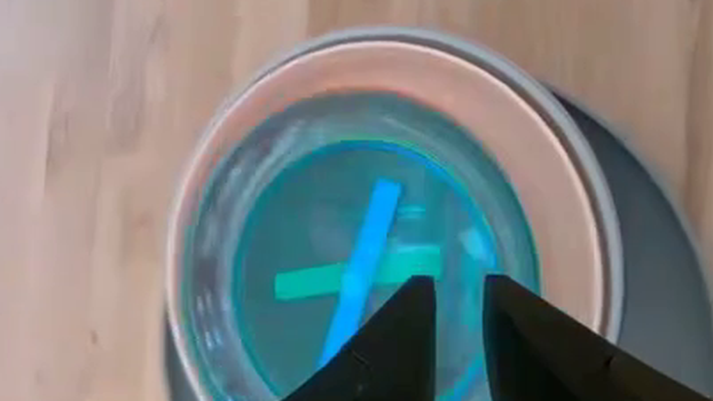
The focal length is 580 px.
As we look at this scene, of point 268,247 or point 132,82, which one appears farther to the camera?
point 132,82

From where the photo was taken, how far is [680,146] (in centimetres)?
23.3

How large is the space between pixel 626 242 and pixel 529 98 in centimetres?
7.3

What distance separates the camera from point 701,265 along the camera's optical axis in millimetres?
211

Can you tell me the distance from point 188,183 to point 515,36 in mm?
164

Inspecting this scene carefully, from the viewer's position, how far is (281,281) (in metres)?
0.256

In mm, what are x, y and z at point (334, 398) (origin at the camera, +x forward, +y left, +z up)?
(61, 2, -21)

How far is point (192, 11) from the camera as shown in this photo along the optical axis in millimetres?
347

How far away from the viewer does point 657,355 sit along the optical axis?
8.49 inches

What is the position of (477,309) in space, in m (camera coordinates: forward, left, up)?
(0.215, -0.046, -0.041)

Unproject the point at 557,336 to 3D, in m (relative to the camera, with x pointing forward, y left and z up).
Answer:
(0.076, -0.027, -0.018)

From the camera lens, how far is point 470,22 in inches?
10.87

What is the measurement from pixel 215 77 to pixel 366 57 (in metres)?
0.136

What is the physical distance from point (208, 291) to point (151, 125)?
0.450 ft

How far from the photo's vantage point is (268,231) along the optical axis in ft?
0.846

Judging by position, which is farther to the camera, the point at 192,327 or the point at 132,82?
the point at 132,82

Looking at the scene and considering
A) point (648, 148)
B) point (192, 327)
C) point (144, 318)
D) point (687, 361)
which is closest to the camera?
point (687, 361)

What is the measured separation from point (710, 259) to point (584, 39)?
110 millimetres

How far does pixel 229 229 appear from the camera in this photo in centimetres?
26.0

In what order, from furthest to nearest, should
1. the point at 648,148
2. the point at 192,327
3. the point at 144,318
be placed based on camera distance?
1. the point at 144,318
2. the point at 192,327
3. the point at 648,148

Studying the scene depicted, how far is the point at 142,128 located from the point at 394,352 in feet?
1.043

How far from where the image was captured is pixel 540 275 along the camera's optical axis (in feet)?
0.651

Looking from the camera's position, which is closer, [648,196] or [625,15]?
[648,196]
